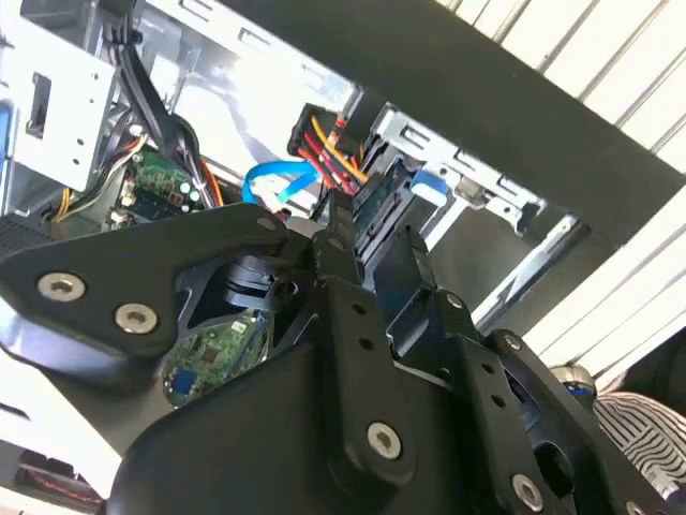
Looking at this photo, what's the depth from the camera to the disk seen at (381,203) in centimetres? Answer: approx. 20.6 centimetres
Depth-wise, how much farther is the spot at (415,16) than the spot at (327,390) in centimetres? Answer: approx. 6.6 centimetres
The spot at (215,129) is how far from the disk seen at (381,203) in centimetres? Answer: approx. 19.7 centimetres
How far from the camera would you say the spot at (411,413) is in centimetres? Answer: approx. 8.3 centimetres
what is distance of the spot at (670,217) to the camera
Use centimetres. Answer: approx. 36.2 centimetres
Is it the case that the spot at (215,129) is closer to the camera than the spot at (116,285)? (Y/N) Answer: N
